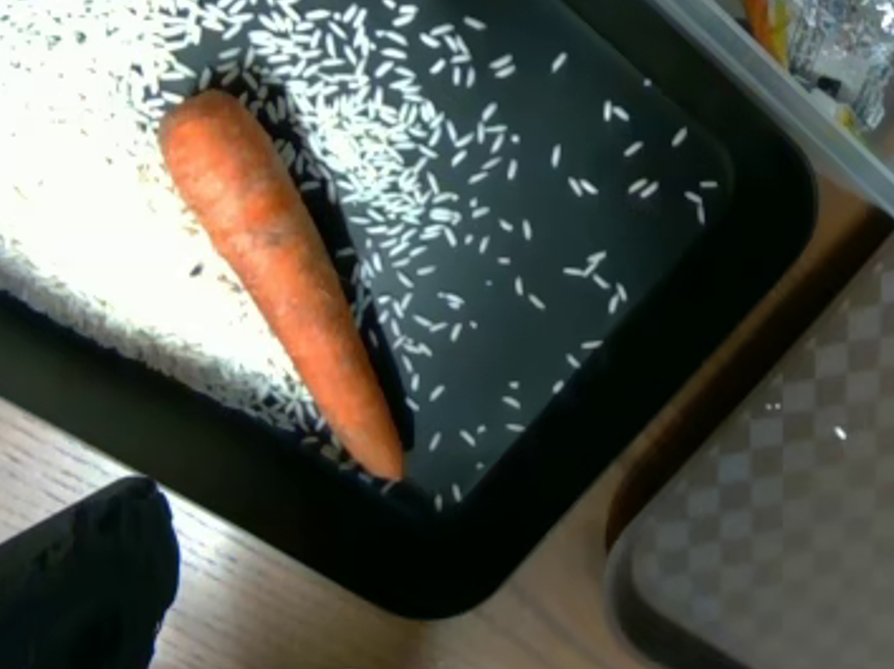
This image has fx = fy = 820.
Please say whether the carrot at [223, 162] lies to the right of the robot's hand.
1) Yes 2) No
2) No
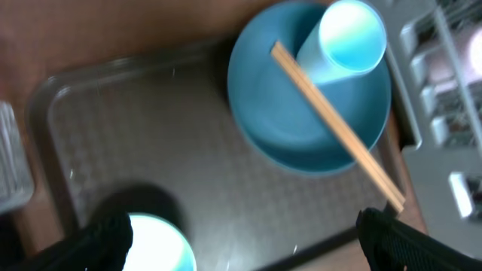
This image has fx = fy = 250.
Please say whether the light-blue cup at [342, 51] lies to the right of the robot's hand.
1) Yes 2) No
1) Yes
